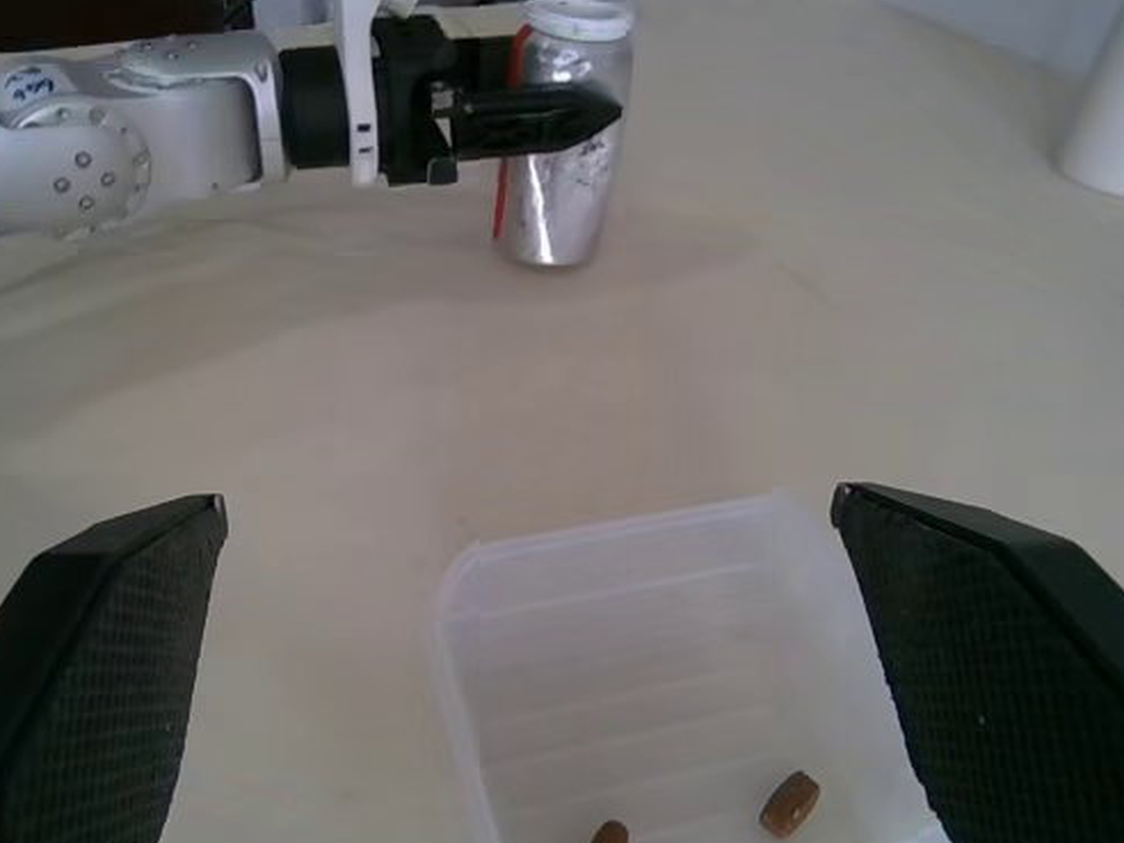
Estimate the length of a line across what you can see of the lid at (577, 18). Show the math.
Physical size ≈ 4.5 cm
Endpoints: (526, 18), (633, 18)
Apparent size = 633 - 526 = 107 px
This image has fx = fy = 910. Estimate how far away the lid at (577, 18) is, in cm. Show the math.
Distance = focal length · physical size / apparent size = 910 · 4.5 / 107 = 38.3 cm
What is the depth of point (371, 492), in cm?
31.3
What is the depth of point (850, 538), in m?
0.100
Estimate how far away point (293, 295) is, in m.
0.404
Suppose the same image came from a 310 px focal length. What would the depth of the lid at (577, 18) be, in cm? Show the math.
Distance = focal length · physical size / apparent size = 310 · 4.5 / 107 = 13.0 cm
